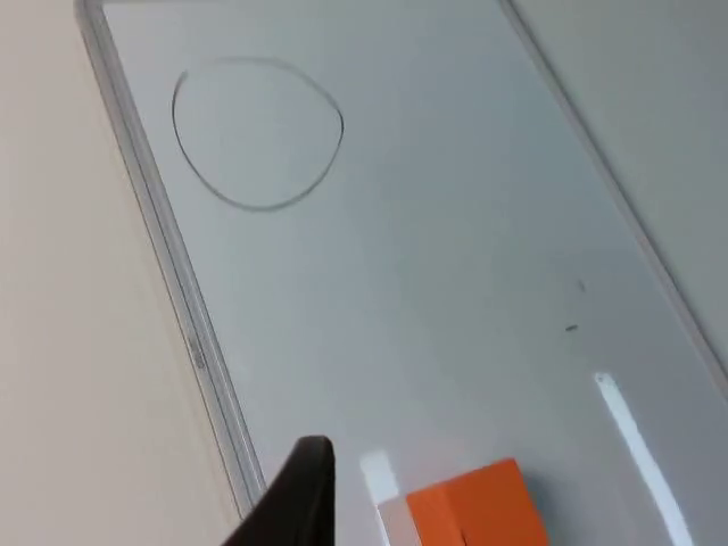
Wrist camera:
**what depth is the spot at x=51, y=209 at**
Approx. 44.3 cm

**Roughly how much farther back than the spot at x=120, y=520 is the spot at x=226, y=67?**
Approx. 17.3 cm

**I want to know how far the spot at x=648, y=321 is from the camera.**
Approx. 55.6 cm

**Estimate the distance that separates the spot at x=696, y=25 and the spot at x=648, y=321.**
Approx. 44.9 cm

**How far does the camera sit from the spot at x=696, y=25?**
Approx. 81.5 cm

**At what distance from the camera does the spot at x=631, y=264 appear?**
Approx. 58.1 cm

